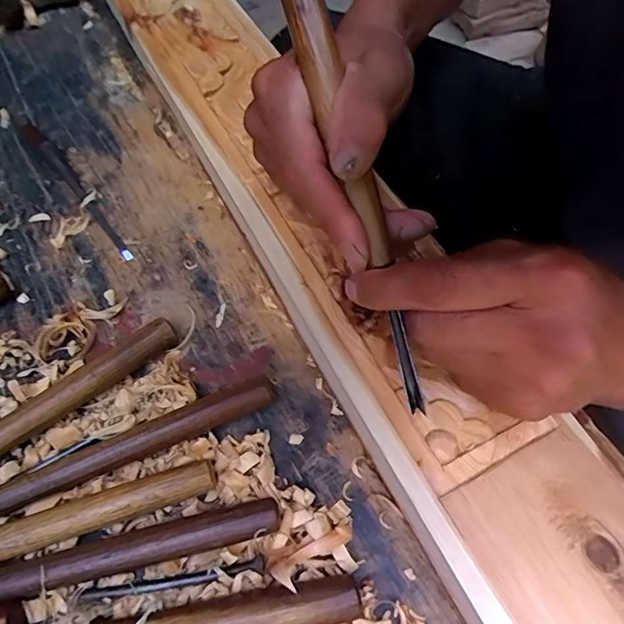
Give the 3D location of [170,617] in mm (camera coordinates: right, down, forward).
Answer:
(-60, 129, 201)

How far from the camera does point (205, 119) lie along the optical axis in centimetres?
33.7

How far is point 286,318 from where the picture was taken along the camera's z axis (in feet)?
0.940

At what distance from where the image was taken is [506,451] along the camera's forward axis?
22.8cm

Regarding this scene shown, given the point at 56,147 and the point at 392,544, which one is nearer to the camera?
the point at 392,544

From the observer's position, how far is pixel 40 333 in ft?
0.903

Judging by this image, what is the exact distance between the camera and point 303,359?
27.7 cm

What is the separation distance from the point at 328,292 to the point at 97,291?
0.145 meters

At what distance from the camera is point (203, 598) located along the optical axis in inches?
8.30

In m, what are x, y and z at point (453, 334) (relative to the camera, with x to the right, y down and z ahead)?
(0.060, 0.010, 0.202)

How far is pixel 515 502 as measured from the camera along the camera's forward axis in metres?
0.217

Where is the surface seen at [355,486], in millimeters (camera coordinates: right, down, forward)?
(22, 89, 243)

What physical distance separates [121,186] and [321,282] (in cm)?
16.8

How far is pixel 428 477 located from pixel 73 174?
0.302 m

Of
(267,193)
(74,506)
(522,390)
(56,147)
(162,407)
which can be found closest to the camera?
(522,390)

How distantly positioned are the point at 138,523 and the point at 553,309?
0.210 metres

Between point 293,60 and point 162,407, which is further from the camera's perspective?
point 162,407

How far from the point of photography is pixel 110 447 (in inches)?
9.17

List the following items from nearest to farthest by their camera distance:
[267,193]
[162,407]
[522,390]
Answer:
[522,390] < [162,407] < [267,193]

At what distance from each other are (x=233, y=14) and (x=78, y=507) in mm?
397

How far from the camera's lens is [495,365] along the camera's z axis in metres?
0.201

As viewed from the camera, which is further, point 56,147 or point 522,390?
point 56,147

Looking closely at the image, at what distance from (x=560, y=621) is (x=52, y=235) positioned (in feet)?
1.127
